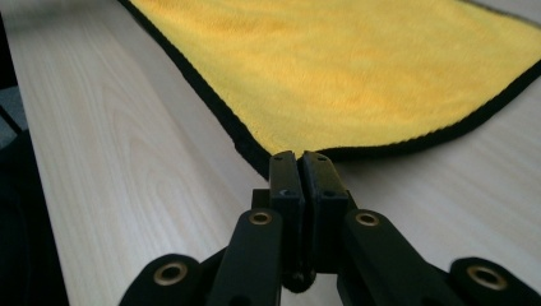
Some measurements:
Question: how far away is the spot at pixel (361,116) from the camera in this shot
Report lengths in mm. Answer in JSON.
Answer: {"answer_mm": 202}

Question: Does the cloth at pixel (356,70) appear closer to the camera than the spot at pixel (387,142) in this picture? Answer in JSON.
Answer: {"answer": false}

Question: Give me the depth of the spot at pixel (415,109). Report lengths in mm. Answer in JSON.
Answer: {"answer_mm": 203}

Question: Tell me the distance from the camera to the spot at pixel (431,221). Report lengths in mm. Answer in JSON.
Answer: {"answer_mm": 157}

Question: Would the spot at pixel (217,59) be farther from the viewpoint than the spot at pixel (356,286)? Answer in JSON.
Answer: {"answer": true}

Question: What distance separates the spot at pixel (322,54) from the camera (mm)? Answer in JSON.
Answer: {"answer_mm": 243}

